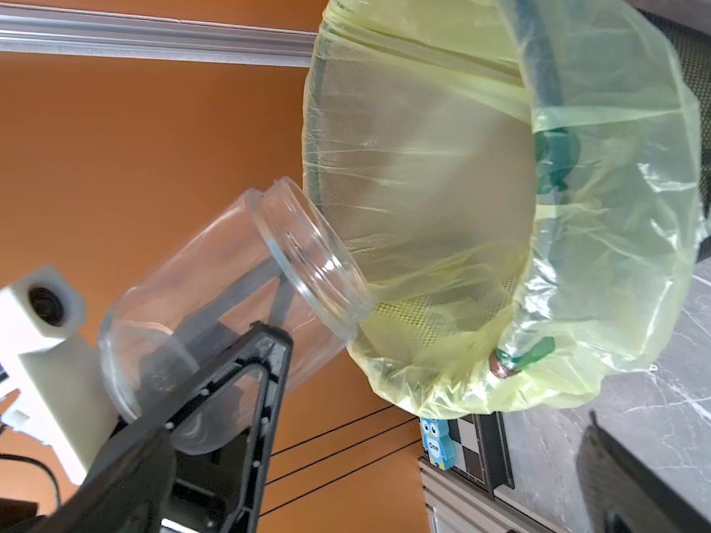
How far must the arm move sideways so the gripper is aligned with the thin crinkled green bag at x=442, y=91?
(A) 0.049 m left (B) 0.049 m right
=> (B) 0.049 m right
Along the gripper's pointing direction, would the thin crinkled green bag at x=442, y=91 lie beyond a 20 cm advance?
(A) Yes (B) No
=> (A) Yes
